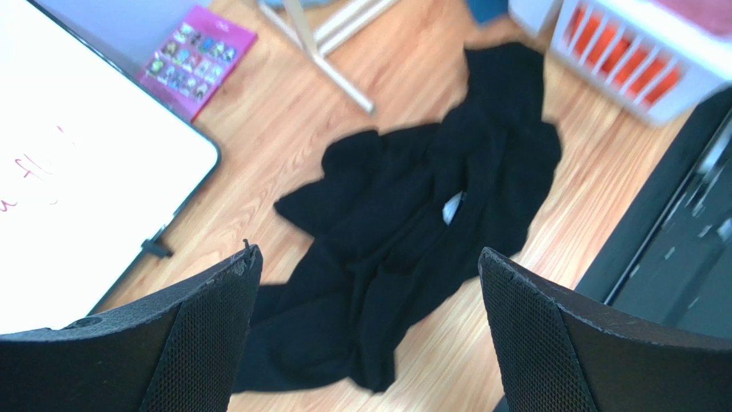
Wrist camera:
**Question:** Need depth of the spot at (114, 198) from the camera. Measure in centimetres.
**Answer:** roughly 46.5 centimetres

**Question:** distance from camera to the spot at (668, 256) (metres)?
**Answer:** roughly 0.416 metres

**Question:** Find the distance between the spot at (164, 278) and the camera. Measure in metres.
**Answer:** roughly 0.495 metres

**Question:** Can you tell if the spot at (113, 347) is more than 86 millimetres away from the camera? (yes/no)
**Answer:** no

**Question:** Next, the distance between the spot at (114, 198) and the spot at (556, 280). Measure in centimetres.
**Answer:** roughly 54.8 centimetres

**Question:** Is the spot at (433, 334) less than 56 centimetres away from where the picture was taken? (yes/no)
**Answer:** yes

